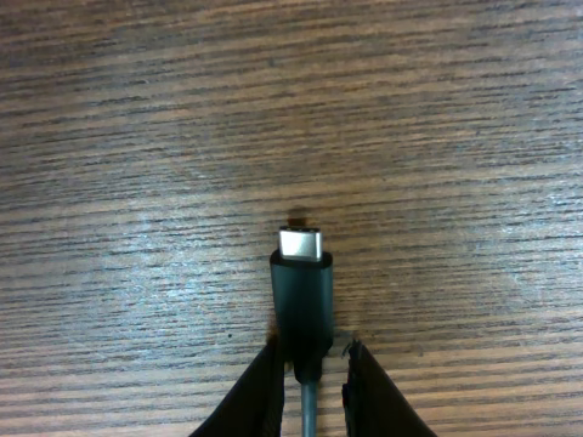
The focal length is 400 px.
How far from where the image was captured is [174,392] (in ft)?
0.346

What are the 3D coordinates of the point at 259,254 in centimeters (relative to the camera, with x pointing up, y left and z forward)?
(-0.7, 0.6, 8.2)

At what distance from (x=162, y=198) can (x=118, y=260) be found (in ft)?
0.062

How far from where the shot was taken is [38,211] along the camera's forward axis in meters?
0.080

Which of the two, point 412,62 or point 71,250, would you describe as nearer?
point 412,62

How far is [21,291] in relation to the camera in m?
0.091

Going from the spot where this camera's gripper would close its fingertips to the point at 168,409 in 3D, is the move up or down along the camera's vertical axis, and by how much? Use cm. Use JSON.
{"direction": "down", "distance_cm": 1.7}

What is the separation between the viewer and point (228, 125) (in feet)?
0.227

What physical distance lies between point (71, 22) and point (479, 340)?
0.102m

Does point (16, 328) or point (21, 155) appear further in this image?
point (16, 328)

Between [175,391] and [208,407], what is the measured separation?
1.0 cm

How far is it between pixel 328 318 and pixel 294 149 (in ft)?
0.126

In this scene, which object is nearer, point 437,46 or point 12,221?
point 437,46

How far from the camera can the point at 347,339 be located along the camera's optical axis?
0.092 m

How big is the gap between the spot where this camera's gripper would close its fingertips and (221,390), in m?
0.028

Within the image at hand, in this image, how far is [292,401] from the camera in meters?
0.105

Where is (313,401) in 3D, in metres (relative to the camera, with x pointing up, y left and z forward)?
(-0.047, -0.006, 0.101)

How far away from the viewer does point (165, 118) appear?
6.9 centimetres

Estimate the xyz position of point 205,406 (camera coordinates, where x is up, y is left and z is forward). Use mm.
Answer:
(-51, 23, 107)

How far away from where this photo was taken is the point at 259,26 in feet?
0.201

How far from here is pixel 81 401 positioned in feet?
0.358

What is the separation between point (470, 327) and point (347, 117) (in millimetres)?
57

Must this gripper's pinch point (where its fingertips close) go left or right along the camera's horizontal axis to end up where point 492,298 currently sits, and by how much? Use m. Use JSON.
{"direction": "right", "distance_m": 0.038}

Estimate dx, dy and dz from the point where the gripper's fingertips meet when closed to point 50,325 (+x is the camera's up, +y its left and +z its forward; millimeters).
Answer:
(9, 63, 1)
